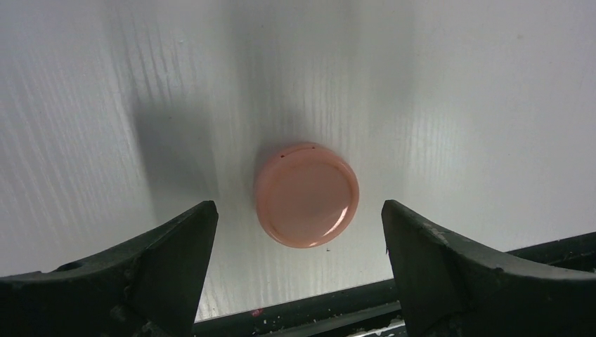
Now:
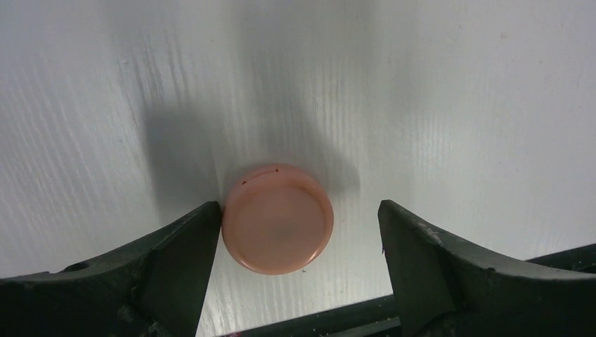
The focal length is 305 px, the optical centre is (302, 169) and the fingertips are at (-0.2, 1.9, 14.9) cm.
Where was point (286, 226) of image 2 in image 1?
[318, 203]
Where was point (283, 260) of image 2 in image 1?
[314, 235]
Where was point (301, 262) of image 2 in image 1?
[328, 235]
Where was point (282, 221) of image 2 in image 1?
[314, 197]
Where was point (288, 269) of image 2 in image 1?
[318, 245]
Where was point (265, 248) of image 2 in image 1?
[297, 223]
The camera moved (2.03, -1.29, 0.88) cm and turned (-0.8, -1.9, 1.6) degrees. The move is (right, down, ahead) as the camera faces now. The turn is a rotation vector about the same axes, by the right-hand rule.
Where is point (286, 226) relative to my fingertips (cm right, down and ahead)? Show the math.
In image 1: (318, 203)
Lens distortion: small
Corrected for the turn = (318, 203) rotated by (0.8, 1.9, -1.6) degrees = (329, 198)
Parallax in x = 329 − 286 = 43 px
Pixels from centre = 329 − 302 = 27 px
Depth = (focal length × move right − pixels from centre × move ahead) ÷ parallax = (305 × 2.03 − 27 × 0.88) ÷ 43 = (619.15 − 23.76) ÷ 43 = 595.39 ÷ 43 = 13.8 cm
Right of the camera = (x − centre x) × depth ÷ focal length = (286 − 302) × 13.8 ÷ 305 = -0.7 cm
Down from the camera = (y − centre y) × depth ÷ focal length = (226 − 169) × 13.8 ÷ 305 = 2.6 cm
From the fingertips = (right, down, depth) − fingertips = (-0.7, 2.6, 13.8) − (-0.2, 1.9, 14.9) = (-0.5, 0.7, -1.1) cm
Between the fingers? yes
